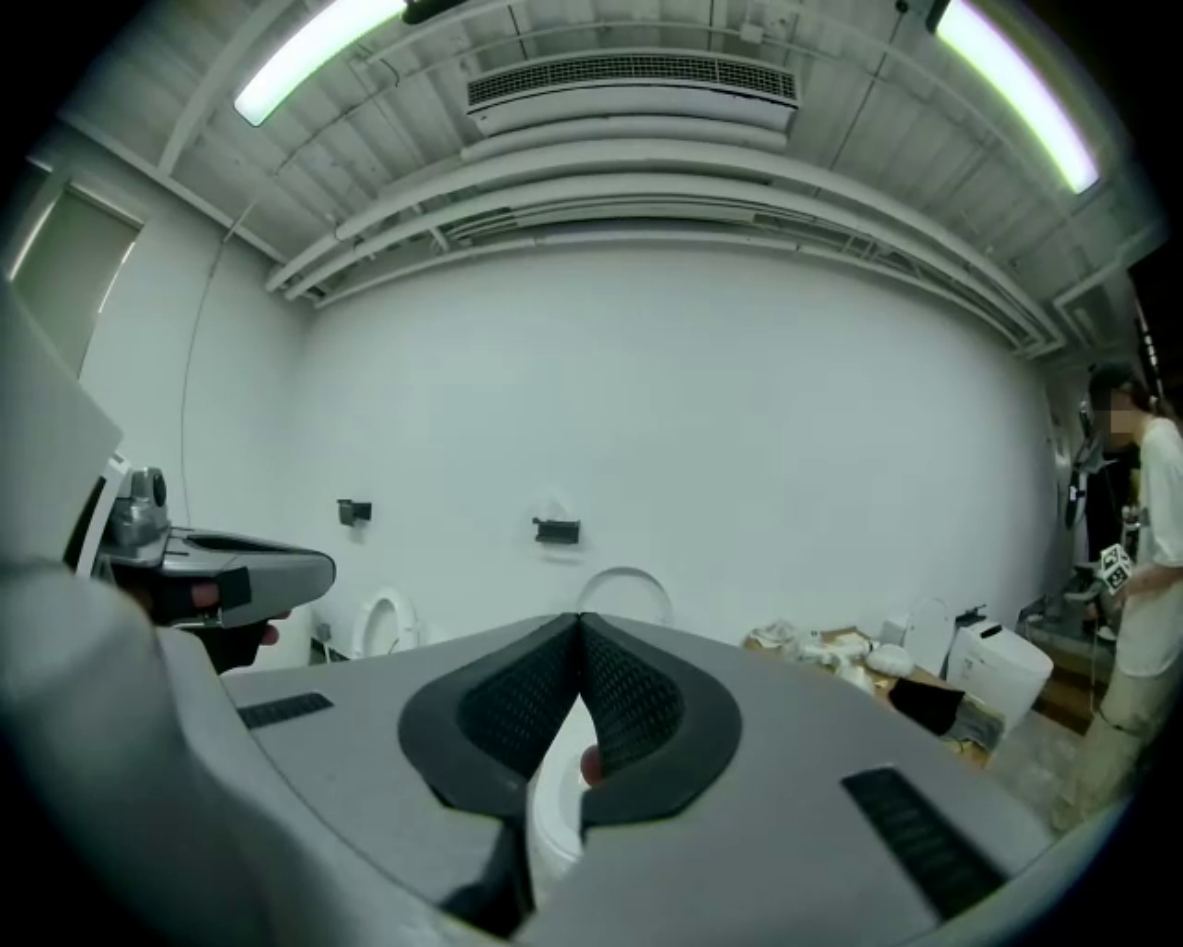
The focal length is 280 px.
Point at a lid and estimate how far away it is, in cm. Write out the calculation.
Position in the image: (623, 594)
Edge pixels: (585, 585), (670, 600)
Apparent size = sqrt((670 - 585)^2 + (600 - 585)^2) = 86 px
Real size: about 29.4 cm
Distance from the camera = focal length * real size / apparent size = 280 * 29.4 / 86 = 95.7 cm
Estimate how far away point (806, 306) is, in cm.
102.1
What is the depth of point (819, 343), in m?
1.001
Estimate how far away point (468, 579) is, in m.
1.154
